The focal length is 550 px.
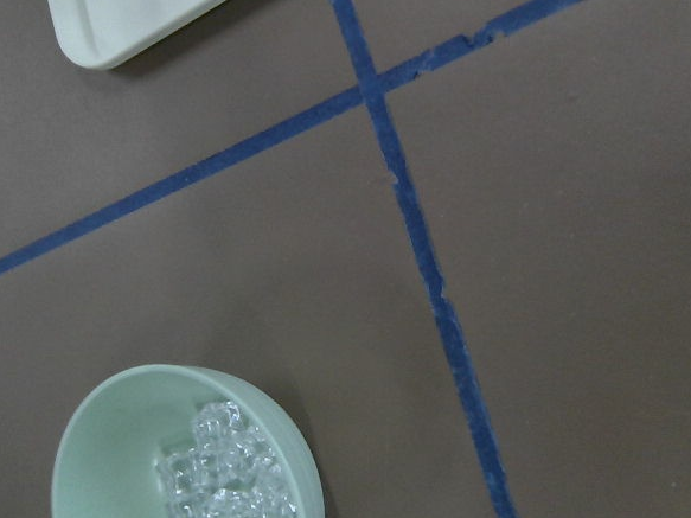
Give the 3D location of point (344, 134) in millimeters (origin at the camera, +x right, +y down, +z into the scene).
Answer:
(-1, -61, 267)

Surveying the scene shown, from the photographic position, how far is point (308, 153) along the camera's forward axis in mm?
274

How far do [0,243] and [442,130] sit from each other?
0.297 meters

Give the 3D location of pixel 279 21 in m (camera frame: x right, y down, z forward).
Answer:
(-0.034, -0.121, 0.282)

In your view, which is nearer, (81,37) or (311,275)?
(311,275)

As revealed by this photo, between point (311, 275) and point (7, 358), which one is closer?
point (311, 275)

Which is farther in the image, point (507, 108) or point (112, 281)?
point (112, 281)

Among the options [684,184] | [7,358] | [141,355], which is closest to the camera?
[684,184]

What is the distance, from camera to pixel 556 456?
0.744ft

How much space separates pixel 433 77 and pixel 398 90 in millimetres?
17

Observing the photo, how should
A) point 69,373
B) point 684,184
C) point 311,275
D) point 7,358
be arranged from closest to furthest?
1. point 684,184
2. point 311,275
3. point 69,373
4. point 7,358

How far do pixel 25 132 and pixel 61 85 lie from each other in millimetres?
40

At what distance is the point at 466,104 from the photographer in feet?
0.799

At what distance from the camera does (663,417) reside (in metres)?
0.211

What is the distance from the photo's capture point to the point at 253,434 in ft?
0.888

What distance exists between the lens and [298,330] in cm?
27.5

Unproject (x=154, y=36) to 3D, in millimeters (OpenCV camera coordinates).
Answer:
(-104, -122, 303)

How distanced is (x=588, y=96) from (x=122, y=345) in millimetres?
275

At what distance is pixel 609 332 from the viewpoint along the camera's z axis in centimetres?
22.0

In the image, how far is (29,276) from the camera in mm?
352

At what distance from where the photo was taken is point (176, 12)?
305mm

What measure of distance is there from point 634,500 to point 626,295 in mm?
82

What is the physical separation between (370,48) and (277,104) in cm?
5.5
